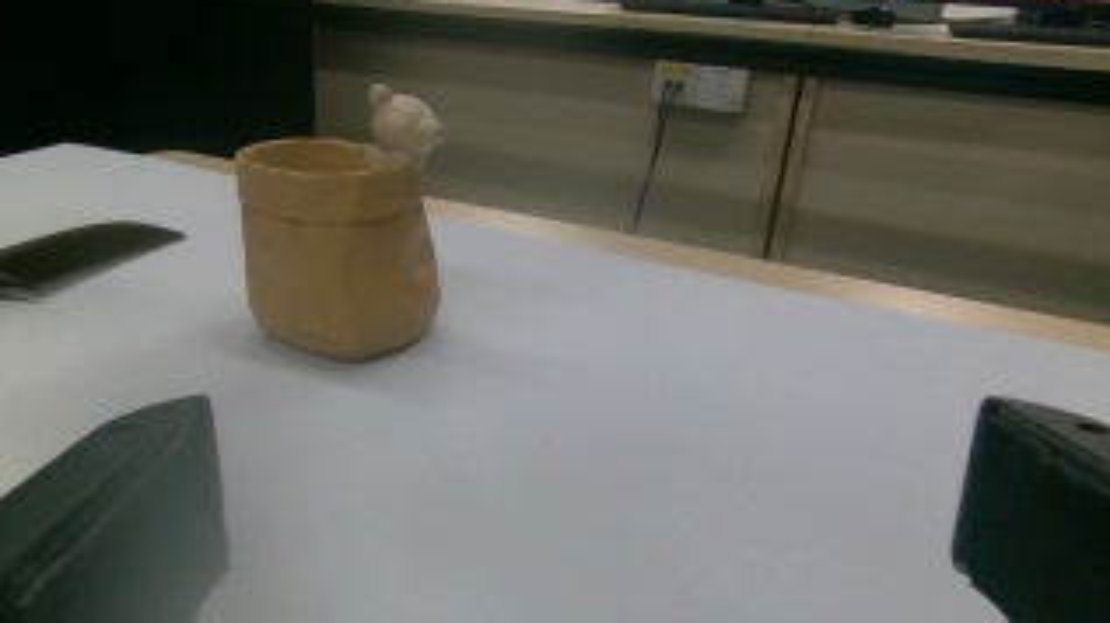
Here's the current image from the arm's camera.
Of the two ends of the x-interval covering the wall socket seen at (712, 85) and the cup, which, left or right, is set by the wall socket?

right

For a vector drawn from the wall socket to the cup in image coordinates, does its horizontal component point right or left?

left

